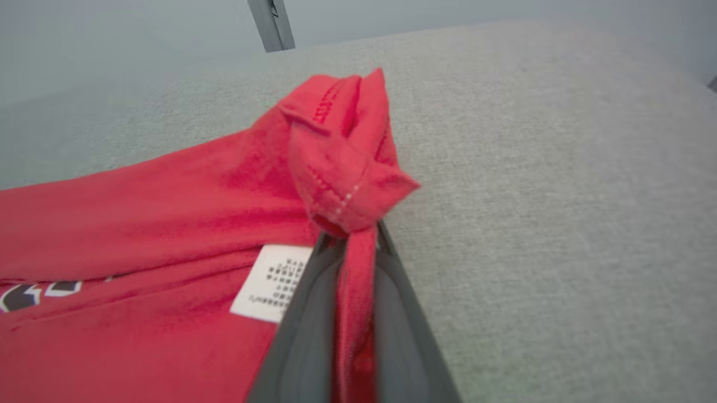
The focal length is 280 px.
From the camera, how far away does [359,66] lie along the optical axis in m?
0.236

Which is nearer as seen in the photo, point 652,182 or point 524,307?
point 524,307

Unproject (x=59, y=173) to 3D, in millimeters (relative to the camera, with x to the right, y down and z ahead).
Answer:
(-211, -17, 184)

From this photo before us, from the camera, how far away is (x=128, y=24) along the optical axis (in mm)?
502

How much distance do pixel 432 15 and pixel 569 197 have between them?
516 millimetres

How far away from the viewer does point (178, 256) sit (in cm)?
11.7

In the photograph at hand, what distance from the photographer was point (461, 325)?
104 mm

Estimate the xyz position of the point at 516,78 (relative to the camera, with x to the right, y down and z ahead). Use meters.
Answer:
(0.120, -0.090, 0.201)

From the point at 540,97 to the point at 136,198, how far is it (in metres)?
0.256

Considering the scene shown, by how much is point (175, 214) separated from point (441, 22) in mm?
578

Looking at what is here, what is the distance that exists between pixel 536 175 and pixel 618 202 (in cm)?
3.8

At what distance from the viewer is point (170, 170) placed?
0.152 m

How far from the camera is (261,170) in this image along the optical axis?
132 millimetres

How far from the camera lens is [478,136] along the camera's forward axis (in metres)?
0.164

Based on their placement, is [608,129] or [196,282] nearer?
[196,282]

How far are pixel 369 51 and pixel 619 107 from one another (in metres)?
0.198

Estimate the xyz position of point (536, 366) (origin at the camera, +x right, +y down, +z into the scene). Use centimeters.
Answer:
(6.4, 6.0, 9.4)

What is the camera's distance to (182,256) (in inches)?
4.60

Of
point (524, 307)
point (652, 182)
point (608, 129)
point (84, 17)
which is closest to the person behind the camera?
point (524, 307)

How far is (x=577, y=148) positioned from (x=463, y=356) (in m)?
0.133

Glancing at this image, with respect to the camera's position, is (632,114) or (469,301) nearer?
(469,301)

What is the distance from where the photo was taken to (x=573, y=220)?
0.125 meters

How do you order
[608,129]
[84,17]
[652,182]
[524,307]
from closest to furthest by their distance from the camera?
[524,307] → [652,182] → [608,129] → [84,17]
